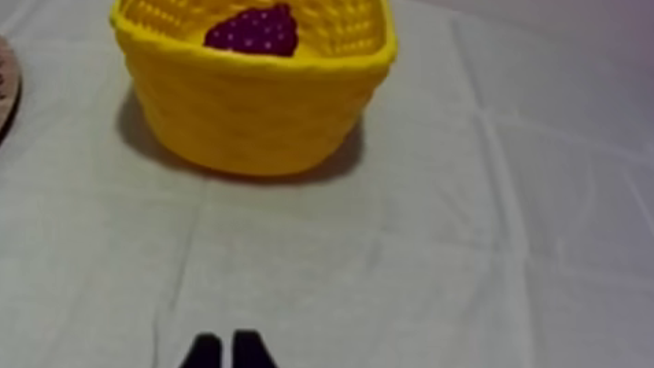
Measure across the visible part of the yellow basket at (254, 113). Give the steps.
Physical size ≈ 15.5 cm
Opposite edges: (130, 71), (387, 71)
Size in pixels = 387 - 130 = 257 px
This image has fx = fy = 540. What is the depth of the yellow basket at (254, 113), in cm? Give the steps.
Distance = focal length · physical size / size in pixels = 540 · 15.5 / 257 = 32.6 cm
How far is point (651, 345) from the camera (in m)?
0.307
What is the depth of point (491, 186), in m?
0.391
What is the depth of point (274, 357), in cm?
28.2
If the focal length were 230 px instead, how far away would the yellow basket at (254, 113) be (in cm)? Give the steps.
Distance = focal length · physical size / size in pixels = 230 · 15.5 / 257 = 13.9 cm
